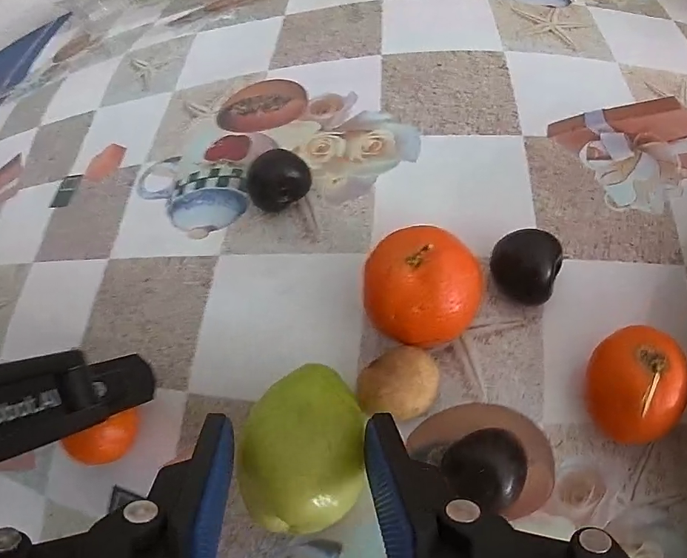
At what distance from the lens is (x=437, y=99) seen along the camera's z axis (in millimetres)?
204

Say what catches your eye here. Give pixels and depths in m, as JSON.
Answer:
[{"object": "green mango", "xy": [303, 448], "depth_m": 0.100}, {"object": "dark plum", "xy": [489, 468], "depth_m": 0.117}, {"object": "small brown fruit", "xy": [399, 381], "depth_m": 0.132}]

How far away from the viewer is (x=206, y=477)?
0.084 meters

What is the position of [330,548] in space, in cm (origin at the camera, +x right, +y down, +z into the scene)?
(-0.2, 8.7, 12.9)

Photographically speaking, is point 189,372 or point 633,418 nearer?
point 633,418

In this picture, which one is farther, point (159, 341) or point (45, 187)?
point (45, 187)

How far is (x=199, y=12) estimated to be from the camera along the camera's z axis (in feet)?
1.005

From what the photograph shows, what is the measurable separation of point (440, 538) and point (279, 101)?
217 millimetres

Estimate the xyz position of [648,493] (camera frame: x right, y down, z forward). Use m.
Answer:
(0.105, 0.068, 0.114)

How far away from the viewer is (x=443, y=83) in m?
0.207

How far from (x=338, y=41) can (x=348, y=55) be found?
1.6 centimetres

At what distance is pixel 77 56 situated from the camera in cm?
33.6

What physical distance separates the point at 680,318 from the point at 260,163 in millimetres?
180

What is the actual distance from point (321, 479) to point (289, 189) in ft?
0.391

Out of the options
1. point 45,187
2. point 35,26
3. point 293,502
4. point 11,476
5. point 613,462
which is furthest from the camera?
point 35,26

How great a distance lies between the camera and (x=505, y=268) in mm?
147

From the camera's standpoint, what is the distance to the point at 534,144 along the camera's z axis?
0.596 ft

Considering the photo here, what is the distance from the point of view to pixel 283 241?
0.188 m
